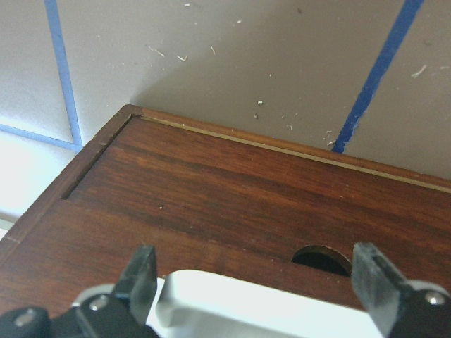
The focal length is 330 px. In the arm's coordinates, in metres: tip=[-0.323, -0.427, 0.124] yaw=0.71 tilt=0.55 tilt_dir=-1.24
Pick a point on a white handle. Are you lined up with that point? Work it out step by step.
White handle: pixel (260, 303)
Where the gripper would land: (254, 248)
Gap right in the image ≈ 0.007 m
Gap up in the image ≈ -0.006 m
Image right, in the arm's axes = (cos(yaw), sin(yaw)) = (cos(0.71), sin(0.71)) = (0.758, 0.652)
Image up, in the arm's axes = (-sin(yaw), cos(yaw)) = (-0.652, 0.758)
Move = gap right * image right + gap up * image up = 0.007 * (0.758, 0.652) + (-0.006) * (-0.652, 0.758) = (0.009, 0.000) m
Target = tip + move = (-0.323, -0.427) + (0.009, 0.000) = (-0.314, -0.427) m
Distance to move = sqrt(0.009^2 + 0.000^2) = 0.009 m
Lined up (within 0.02 m)? 0.009 < 0.02, so yes
